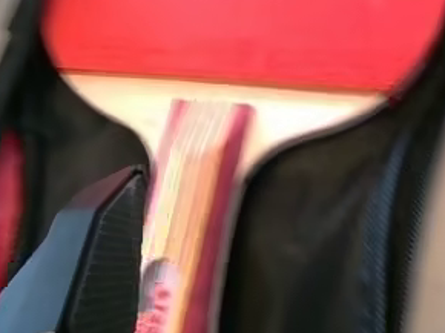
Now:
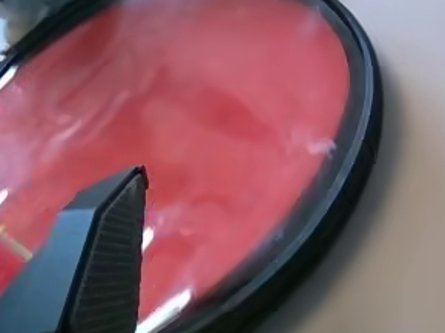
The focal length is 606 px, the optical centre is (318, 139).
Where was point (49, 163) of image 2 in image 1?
[206, 3]
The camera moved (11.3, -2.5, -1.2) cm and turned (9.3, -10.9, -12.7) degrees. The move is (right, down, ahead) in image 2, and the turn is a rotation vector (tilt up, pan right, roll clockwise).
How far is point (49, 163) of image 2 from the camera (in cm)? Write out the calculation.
Same point in image 1: (206, 3)
Lens distortion: small
Without the rotation = (206, 3) rotated by (-9.3, 10.9, 12.7) degrees = (344, 96)
Parallax in x = 344 - 49 = 295 px
Pixels from centre = 344 - 318 = 26 px
Depth = (focal length × move right - pixels from centre × move ahead) / parallax = (606 × 11.3 - 26 × (-1.2)) / 295 = (6847.8 - (-31.2)) / 295 = 6879 / 295 = 23.3 cm
